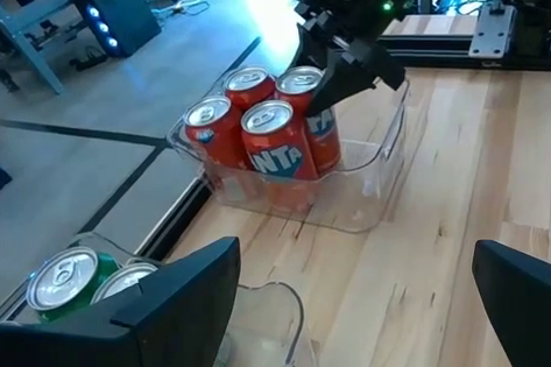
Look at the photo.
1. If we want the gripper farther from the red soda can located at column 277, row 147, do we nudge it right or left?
right
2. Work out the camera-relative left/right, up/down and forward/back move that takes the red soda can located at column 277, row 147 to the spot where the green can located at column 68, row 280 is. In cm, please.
left 14.9 cm, down 11.2 cm, back 9.3 cm
